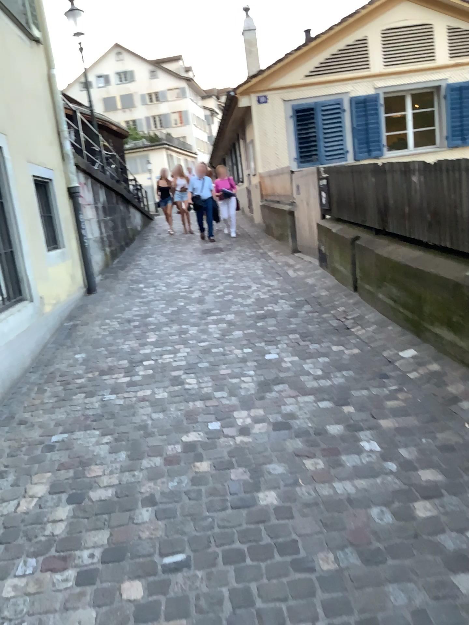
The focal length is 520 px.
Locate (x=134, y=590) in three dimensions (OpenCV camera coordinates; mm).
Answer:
(-337, 971, 1775)

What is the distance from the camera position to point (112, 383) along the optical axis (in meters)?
3.69

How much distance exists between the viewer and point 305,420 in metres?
2.89

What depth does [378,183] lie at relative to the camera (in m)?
4.45

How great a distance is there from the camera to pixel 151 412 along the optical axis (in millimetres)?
3156

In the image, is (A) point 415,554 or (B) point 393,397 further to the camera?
(B) point 393,397

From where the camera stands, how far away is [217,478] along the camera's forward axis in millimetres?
2387

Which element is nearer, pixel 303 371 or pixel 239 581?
pixel 239 581

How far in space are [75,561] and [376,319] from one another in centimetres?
314

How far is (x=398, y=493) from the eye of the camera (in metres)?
2.18

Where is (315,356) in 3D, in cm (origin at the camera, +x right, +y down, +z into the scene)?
(60, 37, 383)

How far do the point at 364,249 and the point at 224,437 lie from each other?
2570 mm

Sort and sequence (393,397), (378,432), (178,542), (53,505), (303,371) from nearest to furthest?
(178,542) → (53,505) → (378,432) → (393,397) → (303,371)

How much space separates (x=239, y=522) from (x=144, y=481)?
0.56 m

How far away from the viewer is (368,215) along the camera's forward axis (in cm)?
484

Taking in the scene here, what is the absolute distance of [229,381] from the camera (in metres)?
3.55

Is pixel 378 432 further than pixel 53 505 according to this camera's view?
Yes

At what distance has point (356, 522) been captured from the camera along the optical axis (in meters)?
2.02

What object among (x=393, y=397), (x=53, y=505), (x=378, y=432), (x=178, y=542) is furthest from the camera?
(x=393, y=397)

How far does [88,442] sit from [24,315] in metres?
2.02

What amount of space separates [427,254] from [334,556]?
8.18ft

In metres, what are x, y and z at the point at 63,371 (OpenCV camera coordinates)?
(-1.32, 0.51, 4.05)

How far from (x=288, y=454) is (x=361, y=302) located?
2.66 m
